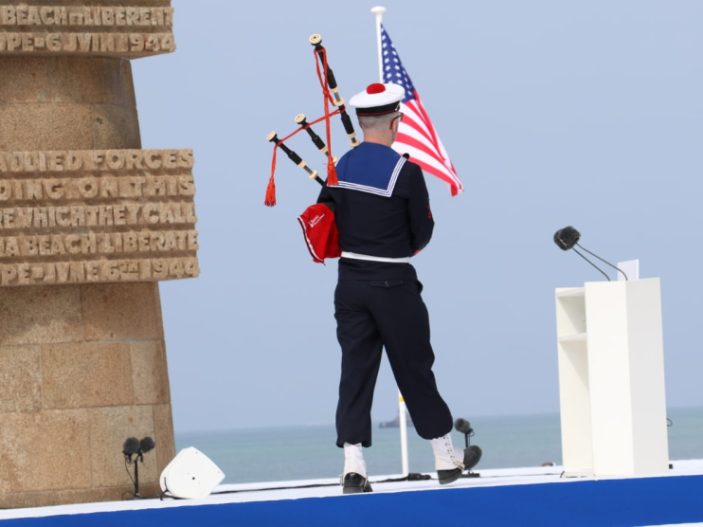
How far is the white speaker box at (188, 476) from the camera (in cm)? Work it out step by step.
Endpoints: (204, 453), (166, 495)
Actual size ≈ 30.4 cm
Size in the image = √((204 − 166)² + (495 − 453)²) = 57 px
Focal length ≈ 3020 px
Depth = focal length × actual size ÷ size in the image = 3020 × 30.4 ÷ 57 = 1610.7 cm
